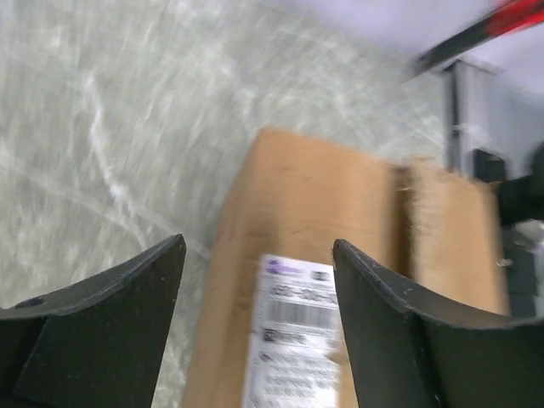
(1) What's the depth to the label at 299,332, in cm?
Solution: 18.1 centimetres.
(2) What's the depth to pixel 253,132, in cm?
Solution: 43.4 centimetres.
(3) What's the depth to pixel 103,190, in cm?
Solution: 35.6 centimetres.
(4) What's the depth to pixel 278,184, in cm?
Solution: 20.7 centimetres.
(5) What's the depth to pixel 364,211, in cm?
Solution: 21.7 centimetres.
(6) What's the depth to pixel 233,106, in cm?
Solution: 43.7 centimetres.
